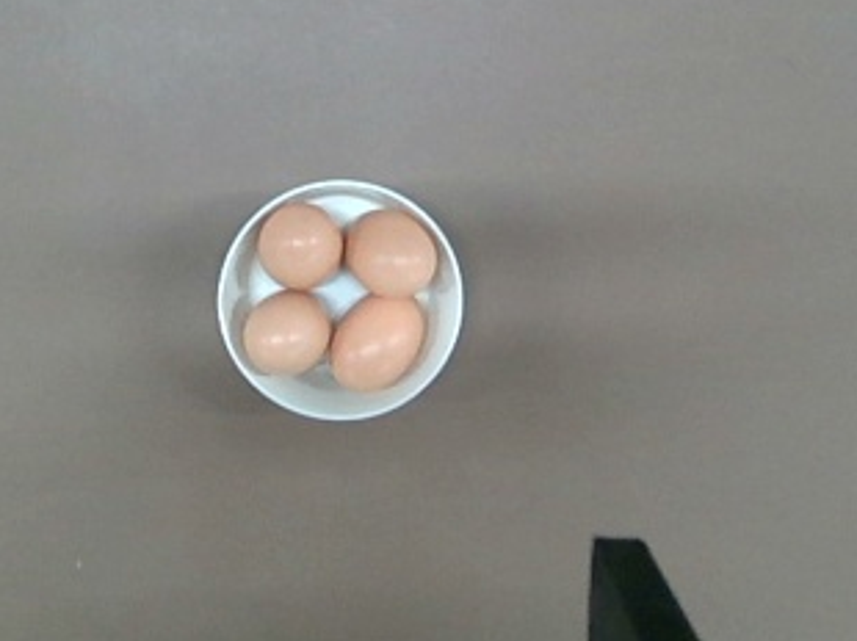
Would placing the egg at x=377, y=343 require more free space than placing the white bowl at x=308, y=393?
no

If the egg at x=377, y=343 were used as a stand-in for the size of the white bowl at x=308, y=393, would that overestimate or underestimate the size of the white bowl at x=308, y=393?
underestimate

